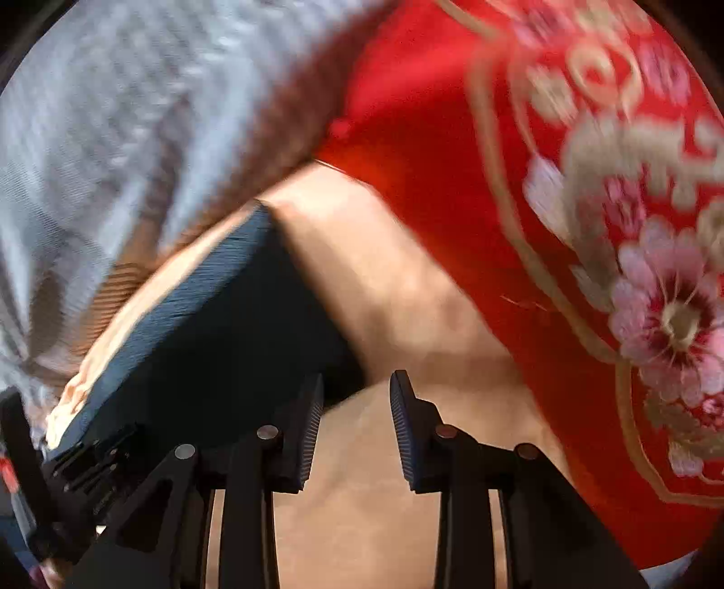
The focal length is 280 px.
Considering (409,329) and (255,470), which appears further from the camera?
(409,329)

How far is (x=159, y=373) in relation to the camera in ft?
0.657

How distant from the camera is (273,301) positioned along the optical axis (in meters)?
0.184

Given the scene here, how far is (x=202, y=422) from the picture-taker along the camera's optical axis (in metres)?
0.177

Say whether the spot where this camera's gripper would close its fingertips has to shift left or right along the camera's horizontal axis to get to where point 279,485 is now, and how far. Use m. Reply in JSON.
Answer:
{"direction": "left", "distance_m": 0.021}

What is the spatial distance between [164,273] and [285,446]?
26.6 cm

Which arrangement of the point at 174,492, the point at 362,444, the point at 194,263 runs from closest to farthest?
the point at 174,492, the point at 362,444, the point at 194,263

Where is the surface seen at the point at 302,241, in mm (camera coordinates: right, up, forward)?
(-38, 48, 190)

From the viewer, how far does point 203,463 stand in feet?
0.205

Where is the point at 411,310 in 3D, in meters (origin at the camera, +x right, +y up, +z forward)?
(0.032, 0.000, 0.161)

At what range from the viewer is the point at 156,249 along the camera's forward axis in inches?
8.79

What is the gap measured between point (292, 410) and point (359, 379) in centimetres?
7.3

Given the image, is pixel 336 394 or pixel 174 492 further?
pixel 336 394

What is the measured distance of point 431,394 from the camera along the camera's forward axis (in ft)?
0.484

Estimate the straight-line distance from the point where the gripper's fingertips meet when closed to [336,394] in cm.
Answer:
3.5

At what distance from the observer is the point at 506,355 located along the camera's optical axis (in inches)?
5.58

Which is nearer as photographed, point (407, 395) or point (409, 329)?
point (407, 395)

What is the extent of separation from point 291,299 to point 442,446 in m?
0.138

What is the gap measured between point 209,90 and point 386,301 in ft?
0.638

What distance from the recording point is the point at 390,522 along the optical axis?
120 millimetres

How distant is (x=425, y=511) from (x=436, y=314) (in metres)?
0.113

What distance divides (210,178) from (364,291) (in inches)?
6.26

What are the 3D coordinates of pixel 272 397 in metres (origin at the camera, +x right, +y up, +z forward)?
(-0.054, -0.056, 0.167)

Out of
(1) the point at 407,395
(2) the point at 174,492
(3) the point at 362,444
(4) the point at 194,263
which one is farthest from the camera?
(4) the point at 194,263

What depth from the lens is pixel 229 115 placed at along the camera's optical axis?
0.494ft

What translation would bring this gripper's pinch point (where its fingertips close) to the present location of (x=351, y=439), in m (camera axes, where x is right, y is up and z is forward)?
(-0.004, -0.034, 0.010)

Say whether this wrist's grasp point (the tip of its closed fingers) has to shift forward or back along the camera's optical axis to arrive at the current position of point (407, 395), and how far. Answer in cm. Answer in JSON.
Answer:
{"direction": "back", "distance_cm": 3.2}
